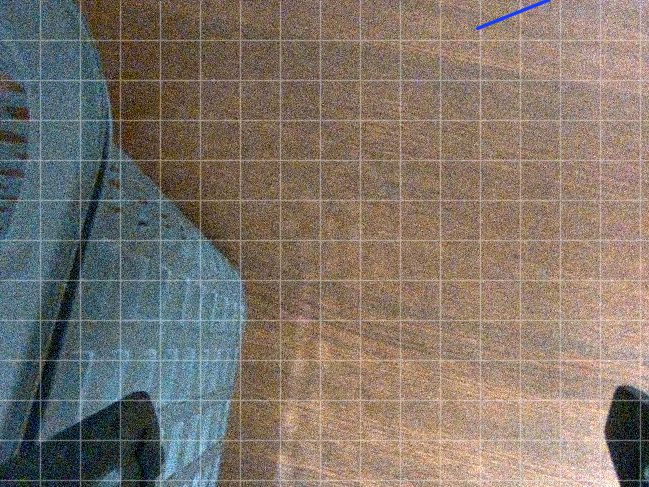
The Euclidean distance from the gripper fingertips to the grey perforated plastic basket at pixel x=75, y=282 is 9.0 cm.
